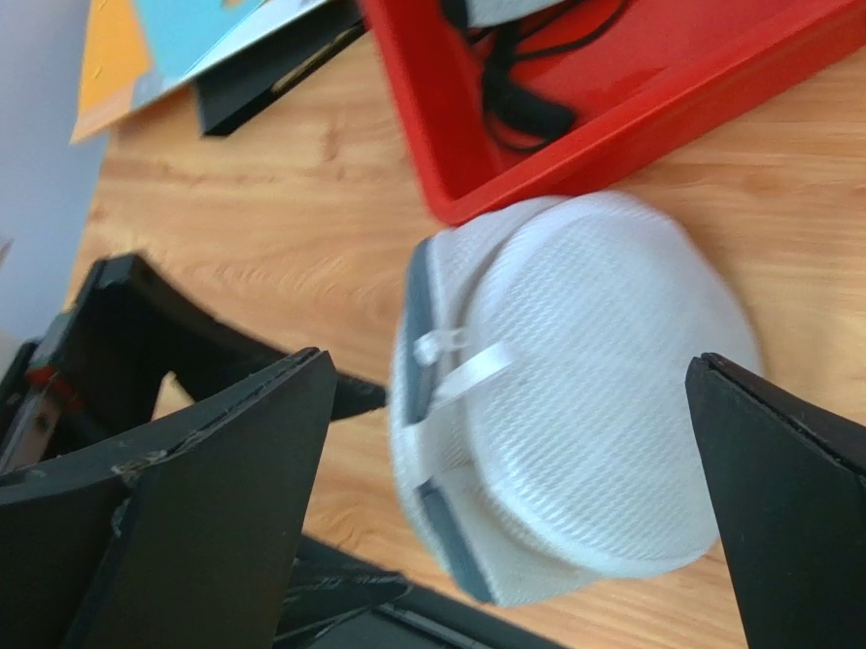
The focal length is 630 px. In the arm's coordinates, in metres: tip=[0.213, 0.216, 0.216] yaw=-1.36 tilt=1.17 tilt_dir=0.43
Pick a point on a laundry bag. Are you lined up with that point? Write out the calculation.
Laundry bag: at (581, 430)
Spot straight below the gripper: (651, 401)
Gap right in the picture: about -0.022 m
Gap up in the picture: about -0.012 m
Picture right, in the arm's axes = (cos(yaw), sin(yaw)) = (cos(-1.36), sin(-1.36)) = (0.209, -0.978)
Picture up, in the arm's axes = (-sin(yaw), cos(yaw)) = (0.978, 0.209)
Move = gap right * picture right + gap up * picture up = -0.022 * (0.209, -0.978) + (-0.012) * (0.978, 0.209) = (-0.016, 0.019) m
Goal = tip + move = (0.213, 0.216) + (-0.016, 0.019) = (0.197, 0.235) m
Distance to move = sqrt((-0.016)^2 + 0.019^2) = 0.025 m
Lined up (within 0.02 m)? 0.025 >= 0.02, so no
